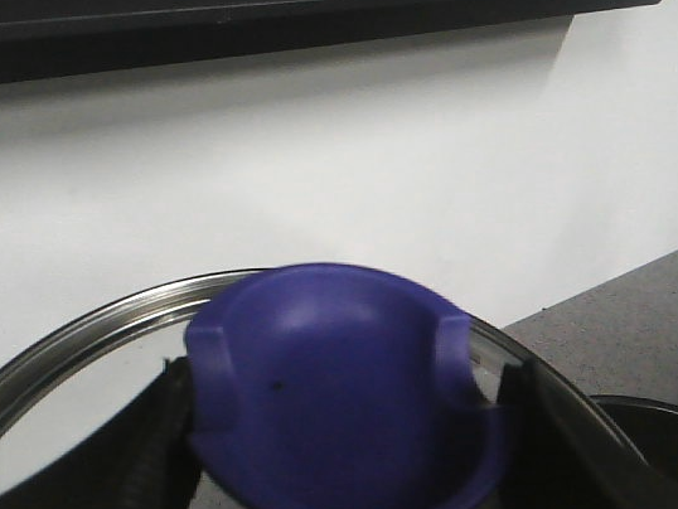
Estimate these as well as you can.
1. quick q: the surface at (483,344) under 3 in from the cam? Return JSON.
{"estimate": false}
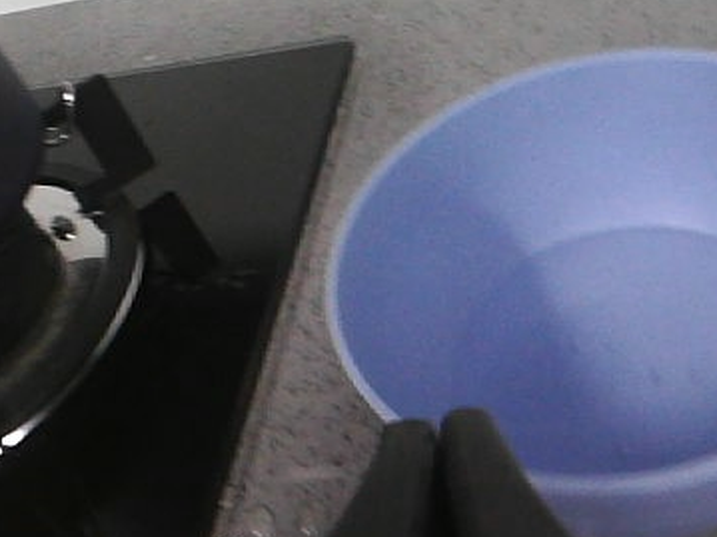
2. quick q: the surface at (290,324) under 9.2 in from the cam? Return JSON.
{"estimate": false}
